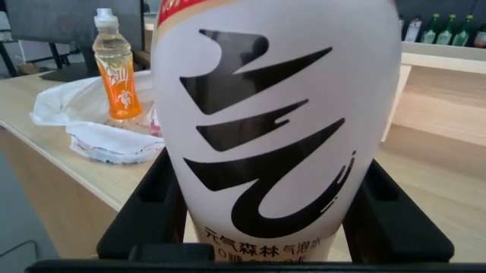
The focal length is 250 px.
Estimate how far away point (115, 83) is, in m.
0.49
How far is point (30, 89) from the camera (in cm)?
76.2
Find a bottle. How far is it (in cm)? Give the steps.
Position in the image: (112, 48)
Endpoints: (99, 67), (132, 59)
Apparent size = √((132 − 99)² + (67 − 59)²) = 34 px
True size ≈ 6.4 cm
Distance = focal length × true size / apparent size = 250 × 6.4 / 34 = 47.1 cm
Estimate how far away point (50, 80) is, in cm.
84.4
